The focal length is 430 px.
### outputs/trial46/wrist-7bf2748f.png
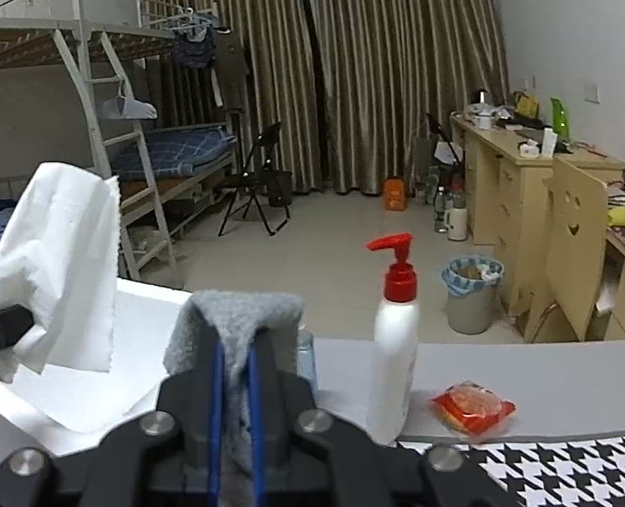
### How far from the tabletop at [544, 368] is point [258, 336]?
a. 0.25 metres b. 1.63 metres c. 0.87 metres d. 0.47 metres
d

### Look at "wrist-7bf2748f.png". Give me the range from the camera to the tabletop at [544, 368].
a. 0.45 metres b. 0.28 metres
a

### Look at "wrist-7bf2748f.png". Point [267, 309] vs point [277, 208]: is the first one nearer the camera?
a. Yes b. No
a

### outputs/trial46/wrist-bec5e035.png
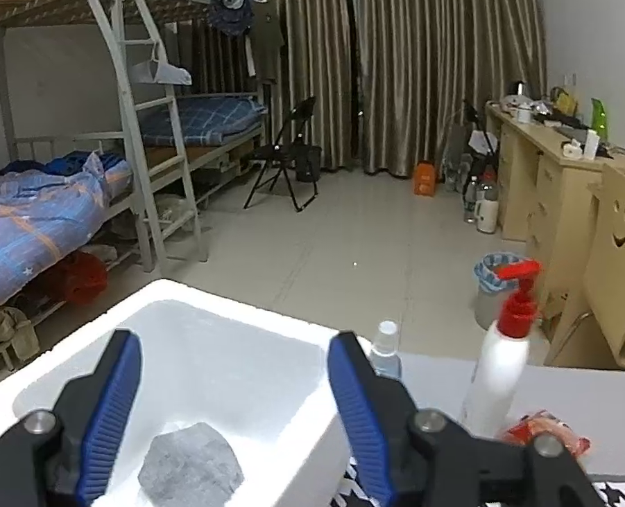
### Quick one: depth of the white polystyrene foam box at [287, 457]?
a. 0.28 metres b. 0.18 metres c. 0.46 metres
b

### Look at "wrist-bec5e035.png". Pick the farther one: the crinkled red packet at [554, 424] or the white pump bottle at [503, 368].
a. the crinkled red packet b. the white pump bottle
a

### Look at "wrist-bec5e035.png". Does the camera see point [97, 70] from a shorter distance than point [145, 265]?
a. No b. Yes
a

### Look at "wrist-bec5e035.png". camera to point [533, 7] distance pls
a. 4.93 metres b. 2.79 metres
b

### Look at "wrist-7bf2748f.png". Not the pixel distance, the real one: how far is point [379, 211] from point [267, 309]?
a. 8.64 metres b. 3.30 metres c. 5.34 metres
b

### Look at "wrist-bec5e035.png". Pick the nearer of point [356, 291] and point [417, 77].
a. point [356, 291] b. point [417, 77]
a

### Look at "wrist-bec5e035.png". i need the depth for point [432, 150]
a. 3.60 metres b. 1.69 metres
a

